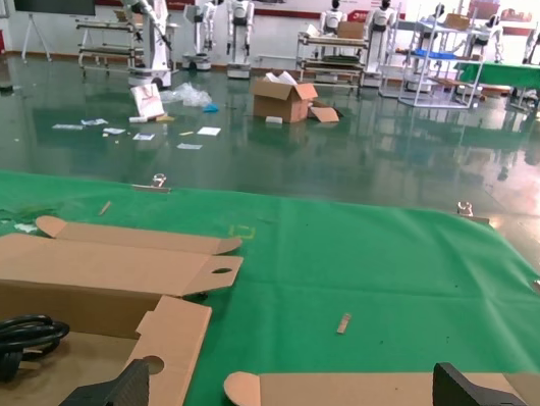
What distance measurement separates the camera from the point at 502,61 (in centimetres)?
512.6

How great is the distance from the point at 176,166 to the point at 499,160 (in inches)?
106.37

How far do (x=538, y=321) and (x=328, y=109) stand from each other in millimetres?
4040

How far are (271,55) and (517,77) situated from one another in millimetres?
3146

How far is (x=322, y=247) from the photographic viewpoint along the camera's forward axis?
0.602m

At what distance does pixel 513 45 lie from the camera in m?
5.130

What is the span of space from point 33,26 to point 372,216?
6.512 metres

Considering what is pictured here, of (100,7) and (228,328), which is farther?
(100,7)

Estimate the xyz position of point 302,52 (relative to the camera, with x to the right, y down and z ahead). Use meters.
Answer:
(0.447, -2.099, 5.554)

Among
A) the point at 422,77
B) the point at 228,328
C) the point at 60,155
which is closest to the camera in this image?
the point at 228,328

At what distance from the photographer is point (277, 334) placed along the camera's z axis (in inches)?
17.04

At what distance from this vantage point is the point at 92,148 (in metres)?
3.103

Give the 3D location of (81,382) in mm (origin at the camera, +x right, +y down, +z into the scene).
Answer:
(-169, 160, 353)

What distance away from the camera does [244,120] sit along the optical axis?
4.024m

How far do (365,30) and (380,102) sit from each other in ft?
3.277

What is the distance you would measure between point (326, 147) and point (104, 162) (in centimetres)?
180.5

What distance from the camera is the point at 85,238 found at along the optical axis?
1.878 feet

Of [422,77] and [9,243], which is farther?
[422,77]

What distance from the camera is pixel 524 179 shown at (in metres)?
3.077

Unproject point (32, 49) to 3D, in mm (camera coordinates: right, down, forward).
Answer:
(-3474, -2240, 5729)

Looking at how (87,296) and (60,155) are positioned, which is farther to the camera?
(60,155)

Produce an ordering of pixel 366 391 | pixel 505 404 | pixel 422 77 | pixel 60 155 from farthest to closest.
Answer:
pixel 422 77 > pixel 60 155 > pixel 366 391 > pixel 505 404

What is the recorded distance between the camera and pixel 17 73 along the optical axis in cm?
498.1
